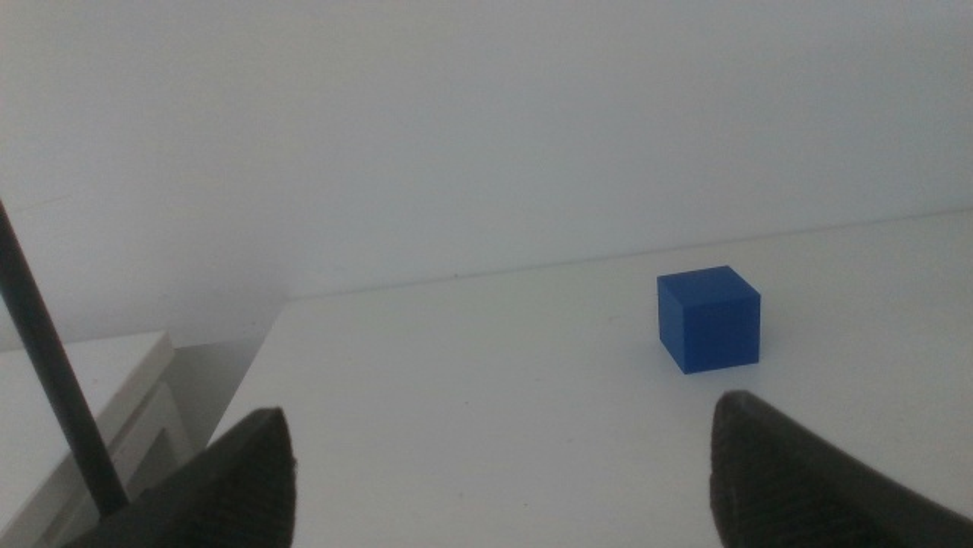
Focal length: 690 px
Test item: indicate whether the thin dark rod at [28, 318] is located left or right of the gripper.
left
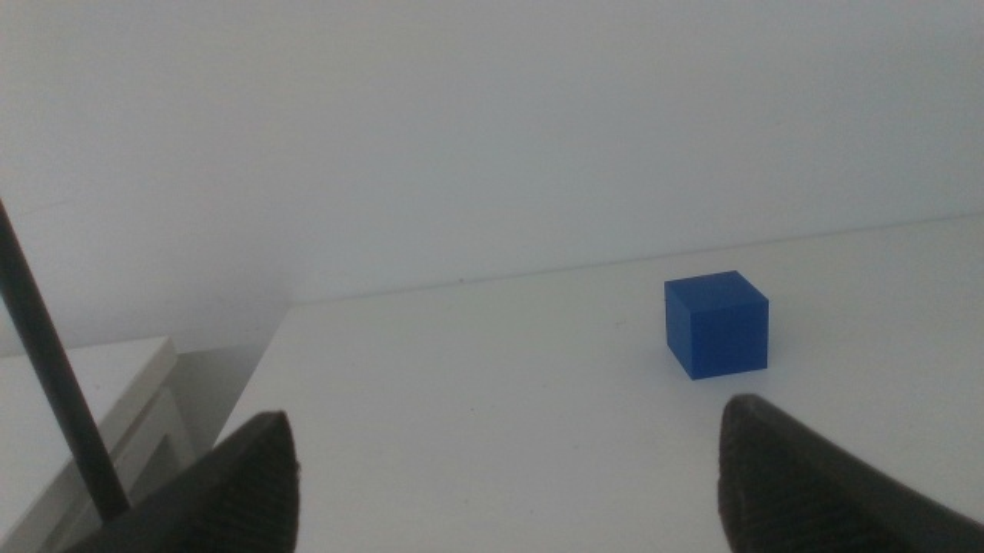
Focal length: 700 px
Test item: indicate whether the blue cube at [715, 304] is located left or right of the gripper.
right
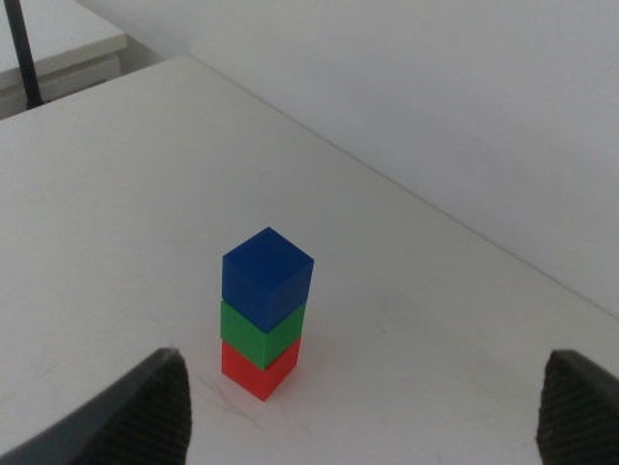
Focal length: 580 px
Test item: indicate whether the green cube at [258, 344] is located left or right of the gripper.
left
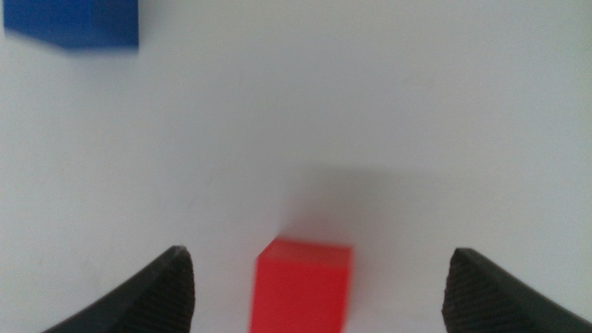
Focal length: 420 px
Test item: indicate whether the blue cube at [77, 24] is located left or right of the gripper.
left
